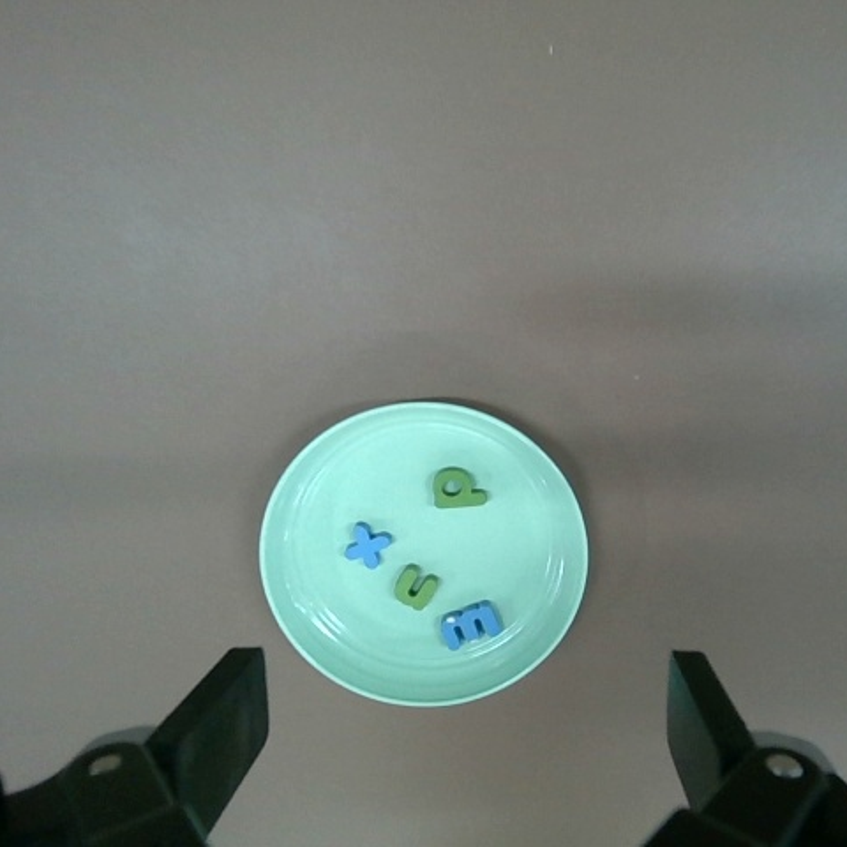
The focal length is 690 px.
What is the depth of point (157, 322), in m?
0.405
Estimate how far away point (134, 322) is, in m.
0.404
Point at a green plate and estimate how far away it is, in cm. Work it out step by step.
Pixel: (376, 480)
Opposite edges: (262, 554), (586, 554)
Span in pixels = 586 − 262 = 324 px
Actual span ≈ 19.9 cm
Depth = focal length × actual span ÷ span in pixels = 690 × 19.9 ÷ 324 = 42.4 cm
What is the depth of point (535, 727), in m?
0.478
